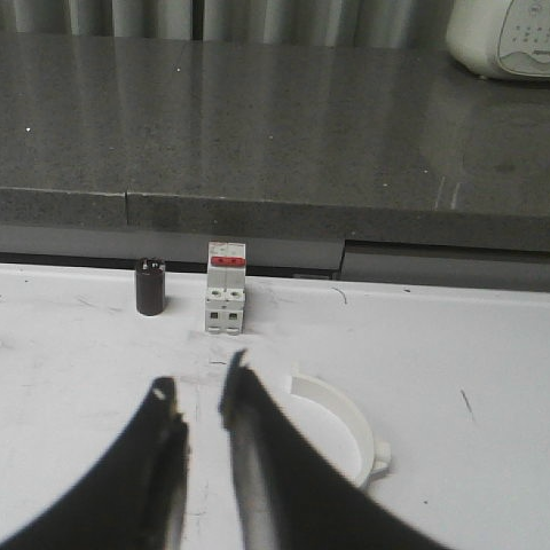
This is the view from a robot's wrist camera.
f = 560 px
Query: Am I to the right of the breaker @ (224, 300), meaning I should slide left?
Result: No.
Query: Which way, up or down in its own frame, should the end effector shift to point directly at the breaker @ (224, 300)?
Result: down
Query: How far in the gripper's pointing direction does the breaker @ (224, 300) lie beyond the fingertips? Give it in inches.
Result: 14.6
